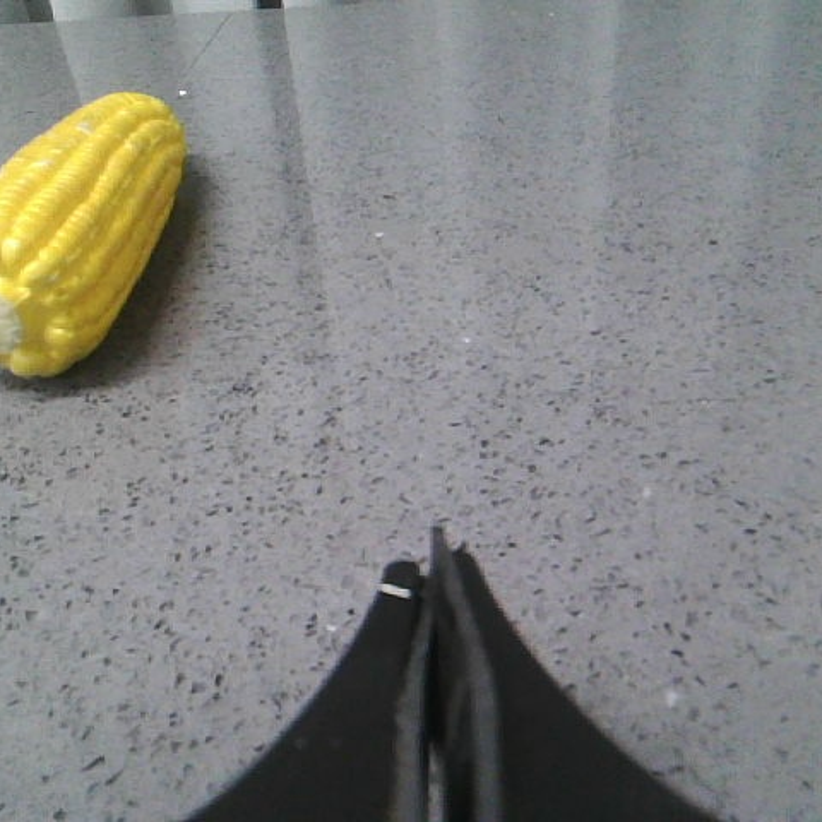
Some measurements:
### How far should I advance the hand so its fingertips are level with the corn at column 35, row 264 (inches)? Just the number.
4.6

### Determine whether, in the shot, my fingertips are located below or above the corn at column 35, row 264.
below

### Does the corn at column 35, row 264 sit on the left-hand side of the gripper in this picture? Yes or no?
yes

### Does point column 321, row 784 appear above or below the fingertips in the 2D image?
below

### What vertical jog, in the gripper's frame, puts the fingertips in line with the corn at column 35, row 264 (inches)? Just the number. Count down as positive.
-1.0

